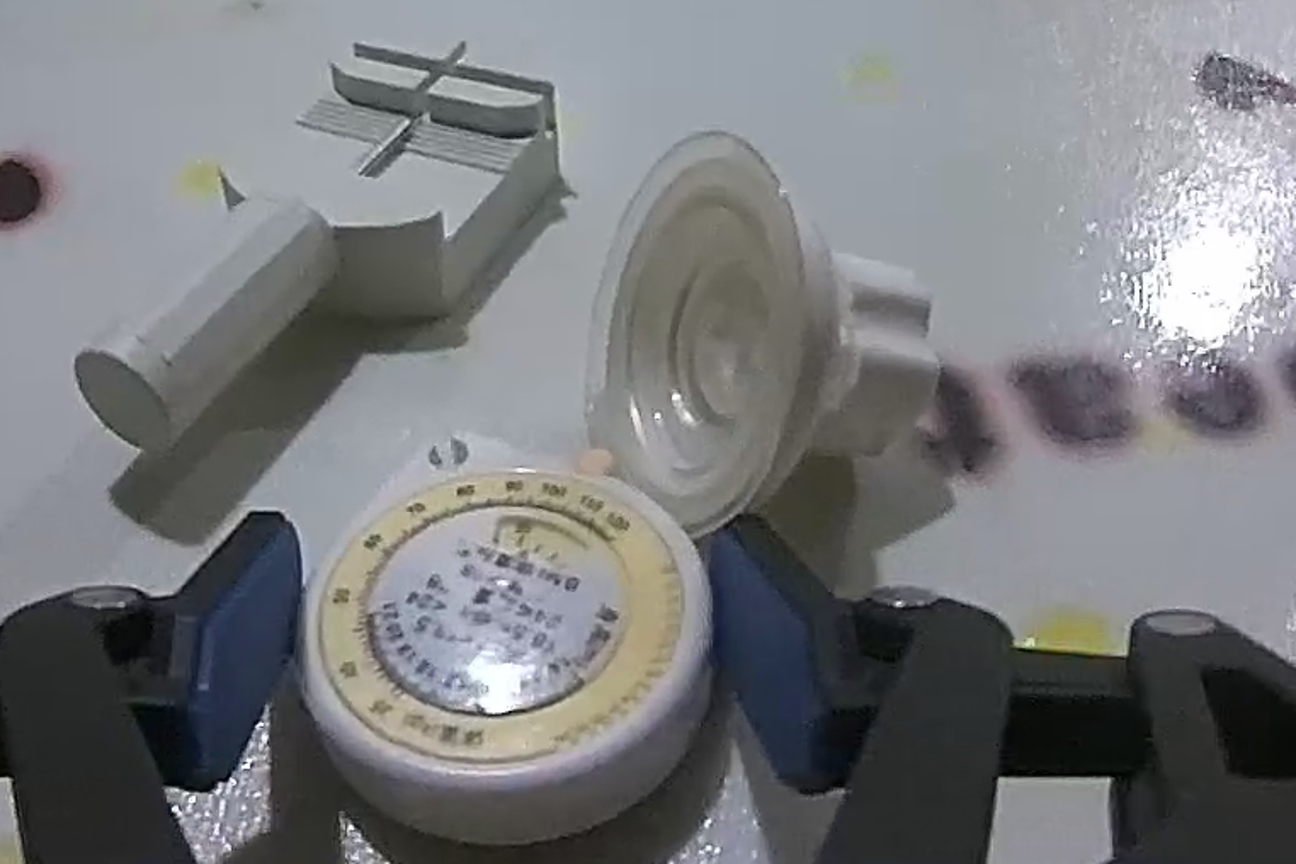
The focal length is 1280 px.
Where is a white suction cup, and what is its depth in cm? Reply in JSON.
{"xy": [749, 354], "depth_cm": 16.1}
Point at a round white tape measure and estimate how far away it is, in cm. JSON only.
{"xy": [504, 638], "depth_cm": 14.6}
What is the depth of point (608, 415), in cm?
18.5
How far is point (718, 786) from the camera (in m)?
0.146
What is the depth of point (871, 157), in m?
0.250
